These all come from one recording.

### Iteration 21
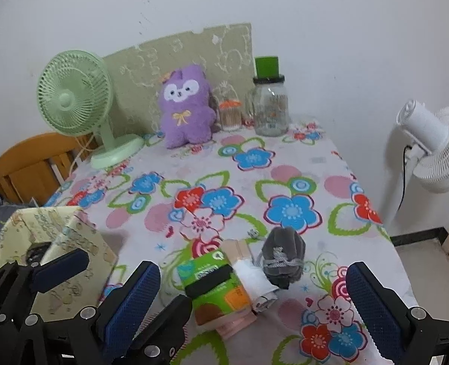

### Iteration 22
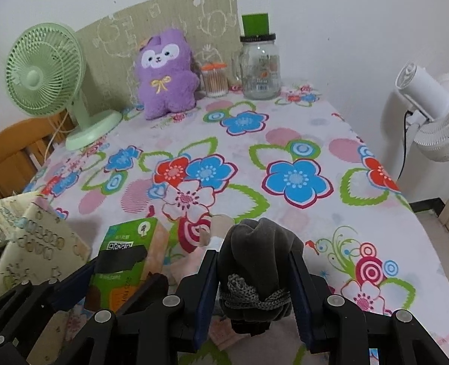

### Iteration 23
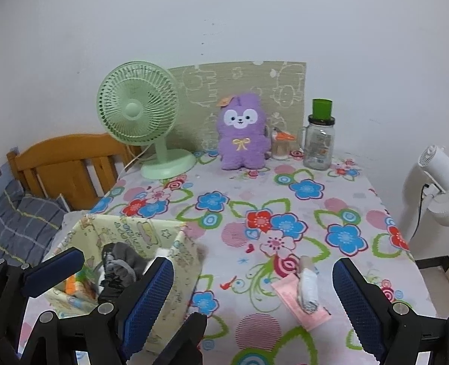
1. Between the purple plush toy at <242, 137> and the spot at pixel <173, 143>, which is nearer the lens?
purple plush toy at <242, 137>
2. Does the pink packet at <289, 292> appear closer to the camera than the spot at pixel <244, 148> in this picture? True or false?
True
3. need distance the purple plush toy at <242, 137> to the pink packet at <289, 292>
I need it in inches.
16.6
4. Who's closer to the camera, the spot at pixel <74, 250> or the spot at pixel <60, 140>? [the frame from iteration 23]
spot at pixel <74, 250>
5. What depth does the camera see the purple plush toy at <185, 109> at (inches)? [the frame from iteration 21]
21.0
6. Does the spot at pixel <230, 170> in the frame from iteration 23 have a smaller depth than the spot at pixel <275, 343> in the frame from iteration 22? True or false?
False
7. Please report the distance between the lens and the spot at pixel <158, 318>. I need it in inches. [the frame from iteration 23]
8.0
